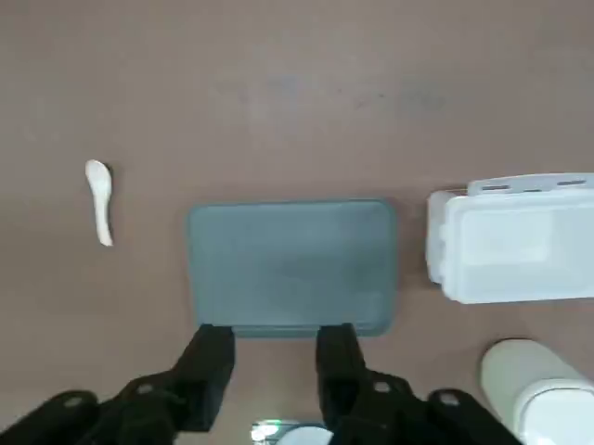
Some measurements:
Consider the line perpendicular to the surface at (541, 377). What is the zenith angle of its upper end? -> 86 degrees
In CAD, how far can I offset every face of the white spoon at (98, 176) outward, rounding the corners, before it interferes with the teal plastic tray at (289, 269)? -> 13.4 cm
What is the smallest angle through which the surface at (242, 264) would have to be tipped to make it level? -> 0 degrees
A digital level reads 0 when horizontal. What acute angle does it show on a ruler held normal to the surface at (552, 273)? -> 3 degrees
